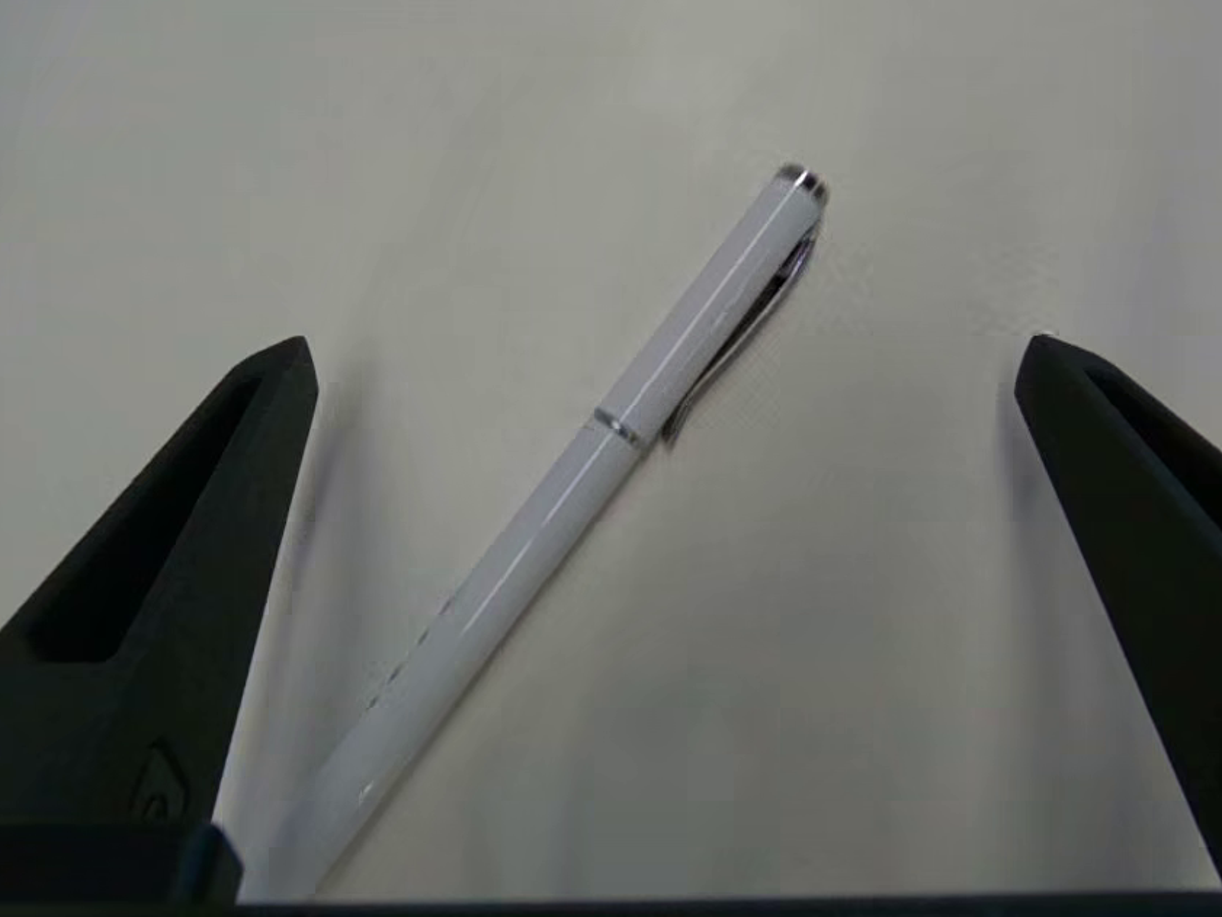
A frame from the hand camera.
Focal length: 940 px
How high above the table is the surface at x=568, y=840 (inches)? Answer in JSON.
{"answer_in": 0.0}
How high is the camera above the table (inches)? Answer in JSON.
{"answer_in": 5.5}
